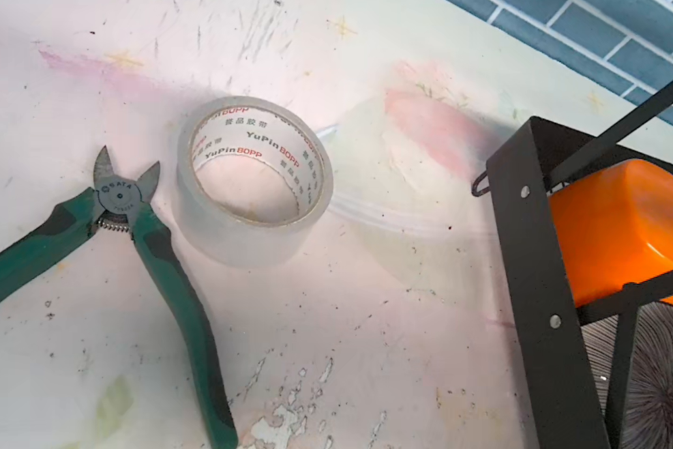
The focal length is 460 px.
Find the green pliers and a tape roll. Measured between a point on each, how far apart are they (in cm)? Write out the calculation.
Green pliers: pixel (114, 206), depth ≈ 26.0 cm
Tape roll: pixel (236, 126), depth ≈ 29.8 cm
Offset in the image plane ≈ 8.1 cm
Depth offset = 29.8 − 26.0 = 3.8 cm
Distance = √(offset in the image plane² + depth offset²) = √(8.1² + 3.8²) = 8.9 cm
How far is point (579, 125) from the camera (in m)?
0.519
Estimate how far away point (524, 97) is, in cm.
49.5
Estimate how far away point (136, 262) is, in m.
0.268
